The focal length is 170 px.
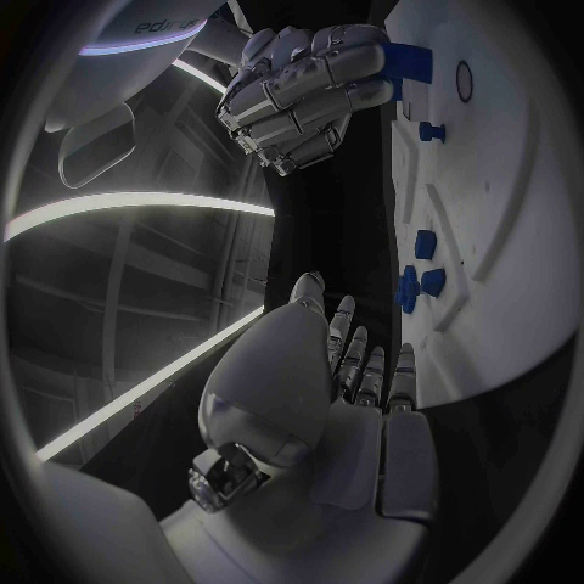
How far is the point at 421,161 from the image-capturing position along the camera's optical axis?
13.2cm

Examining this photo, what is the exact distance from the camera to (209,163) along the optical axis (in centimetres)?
195.3

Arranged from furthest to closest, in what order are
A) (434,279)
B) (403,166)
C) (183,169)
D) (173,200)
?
(183,169) → (173,200) → (403,166) → (434,279)

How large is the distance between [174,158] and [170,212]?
0.591 meters

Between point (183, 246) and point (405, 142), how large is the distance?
230.8 centimetres

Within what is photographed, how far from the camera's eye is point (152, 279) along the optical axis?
1.520m

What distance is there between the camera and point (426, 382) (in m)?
0.117

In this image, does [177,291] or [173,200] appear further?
[177,291]

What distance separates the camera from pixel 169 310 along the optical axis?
1772 millimetres

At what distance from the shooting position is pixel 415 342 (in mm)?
164

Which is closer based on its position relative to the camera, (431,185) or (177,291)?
(431,185)

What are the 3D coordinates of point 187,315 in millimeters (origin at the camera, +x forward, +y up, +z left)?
(2029, -258, 1493)

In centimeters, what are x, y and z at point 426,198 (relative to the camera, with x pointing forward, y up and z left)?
(11.6, 7.2, -12.7)

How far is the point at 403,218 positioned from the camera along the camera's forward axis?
20.7cm

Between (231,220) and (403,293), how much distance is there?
7.695 feet

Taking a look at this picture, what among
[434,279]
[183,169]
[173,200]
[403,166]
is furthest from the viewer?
[183,169]

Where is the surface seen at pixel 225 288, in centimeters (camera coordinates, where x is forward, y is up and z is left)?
(223.3, 4.6, 97.5)

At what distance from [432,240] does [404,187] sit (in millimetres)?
117

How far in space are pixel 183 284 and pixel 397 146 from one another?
2367mm

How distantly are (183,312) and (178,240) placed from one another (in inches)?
30.53

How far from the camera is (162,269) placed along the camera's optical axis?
1611 millimetres

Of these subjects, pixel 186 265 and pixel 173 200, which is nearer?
pixel 173 200

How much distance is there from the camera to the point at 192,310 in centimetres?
208.4
